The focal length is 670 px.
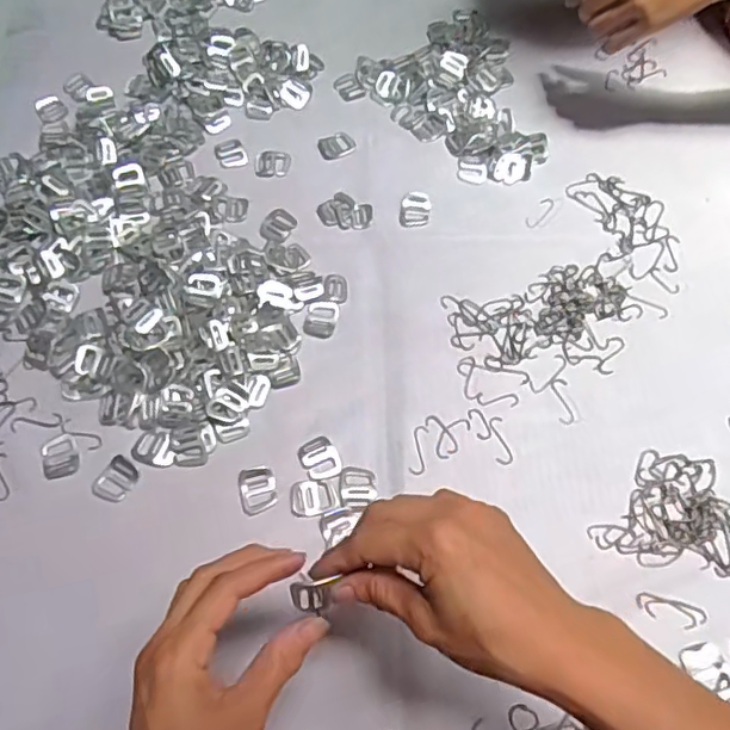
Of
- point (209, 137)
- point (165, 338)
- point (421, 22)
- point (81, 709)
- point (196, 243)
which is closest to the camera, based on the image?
point (81, 709)

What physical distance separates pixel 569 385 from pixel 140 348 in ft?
1.133

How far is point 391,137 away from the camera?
65.4 centimetres

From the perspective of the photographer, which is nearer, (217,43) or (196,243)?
(196,243)

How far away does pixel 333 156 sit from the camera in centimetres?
64.4

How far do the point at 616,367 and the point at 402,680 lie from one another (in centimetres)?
29.4

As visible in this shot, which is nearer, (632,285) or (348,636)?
(348,636)

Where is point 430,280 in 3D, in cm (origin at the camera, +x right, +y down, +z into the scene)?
(5.7, -7.3, 58.0)

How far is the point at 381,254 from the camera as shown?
0.592m

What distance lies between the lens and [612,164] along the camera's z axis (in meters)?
0.635

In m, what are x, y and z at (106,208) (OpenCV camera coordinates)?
(-0.235, -0.143, 0.606)

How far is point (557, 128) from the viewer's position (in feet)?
2.140

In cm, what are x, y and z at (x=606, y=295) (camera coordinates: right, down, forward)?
(20.9, -6.0, 57.6)

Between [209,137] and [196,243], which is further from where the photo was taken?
[209,137]

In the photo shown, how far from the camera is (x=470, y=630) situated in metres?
0.280

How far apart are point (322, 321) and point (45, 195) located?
287 mm

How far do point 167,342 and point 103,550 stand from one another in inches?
6.43

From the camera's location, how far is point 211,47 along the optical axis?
69.1 centimetres

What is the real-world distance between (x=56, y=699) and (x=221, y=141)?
0.491 metres

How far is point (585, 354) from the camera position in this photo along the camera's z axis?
1.805 ft

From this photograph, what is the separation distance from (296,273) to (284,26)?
32.0 cm

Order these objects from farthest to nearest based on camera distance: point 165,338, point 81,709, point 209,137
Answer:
point 209,137, point 165,338, point 81,709

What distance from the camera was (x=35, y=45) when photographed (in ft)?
2.346
